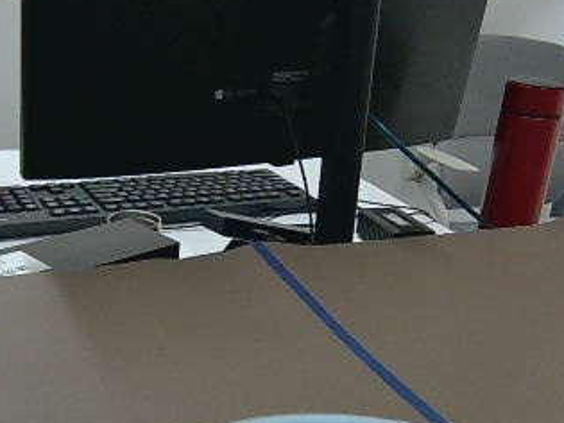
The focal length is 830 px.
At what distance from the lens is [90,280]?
600 mm

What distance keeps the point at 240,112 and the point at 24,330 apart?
1.121 feet

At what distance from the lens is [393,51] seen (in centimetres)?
87.2

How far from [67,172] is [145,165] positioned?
7.4cm

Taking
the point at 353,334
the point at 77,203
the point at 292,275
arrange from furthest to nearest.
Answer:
1. the point at 77,203
2. the point at 292,275
3. the point at 353,334

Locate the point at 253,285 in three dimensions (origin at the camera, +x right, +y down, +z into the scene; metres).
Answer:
(-0.021, 0.056, 0.615)

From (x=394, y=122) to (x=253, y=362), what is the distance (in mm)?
473

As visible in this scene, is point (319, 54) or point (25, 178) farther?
point (319, 54)

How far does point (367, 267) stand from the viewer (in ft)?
2.19

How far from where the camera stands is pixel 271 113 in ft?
2.66

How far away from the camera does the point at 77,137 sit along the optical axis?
703 mm

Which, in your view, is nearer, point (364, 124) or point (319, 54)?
point (364, 124)

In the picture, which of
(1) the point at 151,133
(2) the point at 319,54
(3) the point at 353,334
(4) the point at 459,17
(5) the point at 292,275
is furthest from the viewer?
(4) the point at 459,17

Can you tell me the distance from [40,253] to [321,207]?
261 millimetres

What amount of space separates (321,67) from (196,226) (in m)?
0.28

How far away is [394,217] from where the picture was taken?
1.00 meters

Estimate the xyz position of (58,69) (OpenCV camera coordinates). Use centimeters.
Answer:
(-17.9, -11.3, 67.1)

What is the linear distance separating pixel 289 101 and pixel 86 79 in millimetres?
211

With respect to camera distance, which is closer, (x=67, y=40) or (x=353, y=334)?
(x=353, y=334)

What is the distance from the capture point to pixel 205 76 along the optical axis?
0.75 meters

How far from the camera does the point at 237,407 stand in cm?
45.9

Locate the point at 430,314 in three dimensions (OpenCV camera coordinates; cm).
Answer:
(10.7, 7.5, 59.5)

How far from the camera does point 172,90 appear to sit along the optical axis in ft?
2.43
